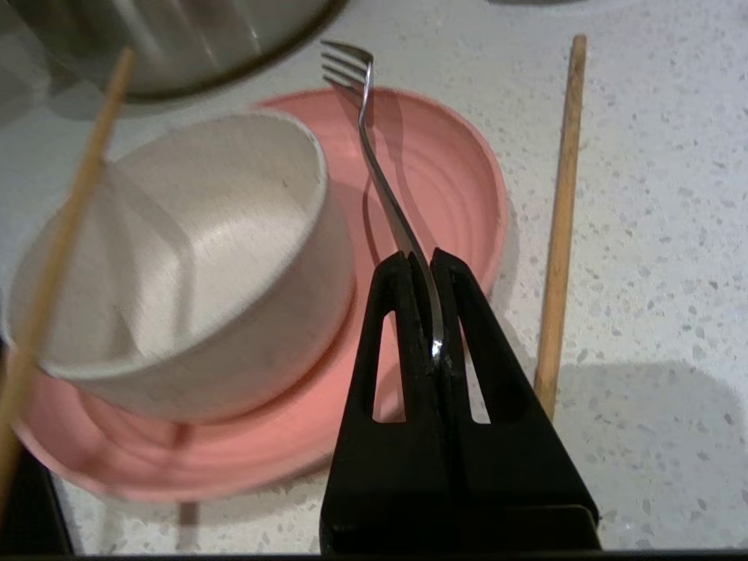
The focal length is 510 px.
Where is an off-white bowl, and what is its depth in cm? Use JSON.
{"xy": [202, 302], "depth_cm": 21.2}
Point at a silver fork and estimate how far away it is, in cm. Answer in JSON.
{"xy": [347, 67], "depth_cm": 32.0}
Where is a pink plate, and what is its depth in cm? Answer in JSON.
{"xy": [129, 456], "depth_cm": 16.5}
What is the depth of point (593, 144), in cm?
21.8
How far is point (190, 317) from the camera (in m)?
0.210
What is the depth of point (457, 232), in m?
0.193
